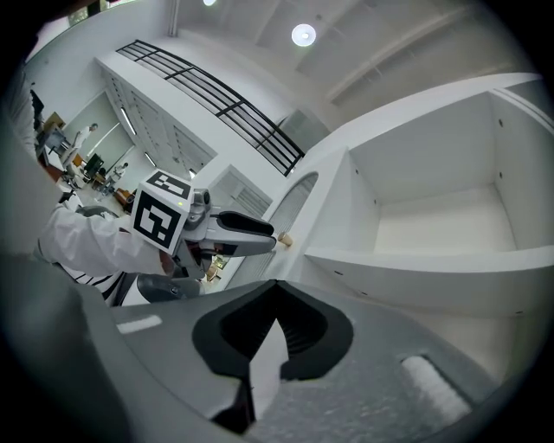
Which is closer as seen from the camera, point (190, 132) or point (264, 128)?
point (190, 132)

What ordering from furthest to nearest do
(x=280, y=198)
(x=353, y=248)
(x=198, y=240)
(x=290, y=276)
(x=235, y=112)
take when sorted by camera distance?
(x=235, y=112), (x=280, y=198), (x=353, y=248), (x=290, y=276), (x=198, y=240)

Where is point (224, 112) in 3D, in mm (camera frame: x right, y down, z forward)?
(-856, -1702, 1703)

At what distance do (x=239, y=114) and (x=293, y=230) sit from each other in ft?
8.154

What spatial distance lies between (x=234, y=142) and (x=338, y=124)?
3.086m

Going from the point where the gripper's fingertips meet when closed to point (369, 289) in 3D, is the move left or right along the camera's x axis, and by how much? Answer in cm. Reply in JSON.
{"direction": "right", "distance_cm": 16.8}

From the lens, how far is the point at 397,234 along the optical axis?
0.289 meters

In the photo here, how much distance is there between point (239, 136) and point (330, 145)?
121.2cm

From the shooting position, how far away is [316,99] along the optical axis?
8.908 feet

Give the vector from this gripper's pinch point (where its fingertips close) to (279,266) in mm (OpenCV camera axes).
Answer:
(10, 28, 103)

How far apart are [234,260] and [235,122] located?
228.8 centimetres

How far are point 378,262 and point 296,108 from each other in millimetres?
3772

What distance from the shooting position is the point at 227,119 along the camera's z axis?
1773mm

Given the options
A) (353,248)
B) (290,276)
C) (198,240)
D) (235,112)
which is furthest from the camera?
(235,112)

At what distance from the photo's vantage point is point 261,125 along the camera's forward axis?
6.654 feet

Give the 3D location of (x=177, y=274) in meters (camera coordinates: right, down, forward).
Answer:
(-0.164, 0.093, 0.173)

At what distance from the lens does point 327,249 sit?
175mm

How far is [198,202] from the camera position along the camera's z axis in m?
0.164

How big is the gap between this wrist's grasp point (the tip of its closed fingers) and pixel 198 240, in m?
0.091

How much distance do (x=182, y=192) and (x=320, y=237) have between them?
0.716ft

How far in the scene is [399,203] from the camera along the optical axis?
1.076 ft

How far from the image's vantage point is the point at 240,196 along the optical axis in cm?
245.0

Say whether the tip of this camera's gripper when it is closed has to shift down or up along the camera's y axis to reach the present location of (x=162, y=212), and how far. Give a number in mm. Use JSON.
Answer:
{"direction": "up", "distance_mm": 58}

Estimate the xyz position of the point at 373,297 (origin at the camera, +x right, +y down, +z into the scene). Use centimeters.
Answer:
(20.4, 16.9, 21.7)

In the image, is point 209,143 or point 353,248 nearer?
point 353,248

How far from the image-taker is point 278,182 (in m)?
1.846

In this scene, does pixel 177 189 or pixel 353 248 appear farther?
pixel 353 248
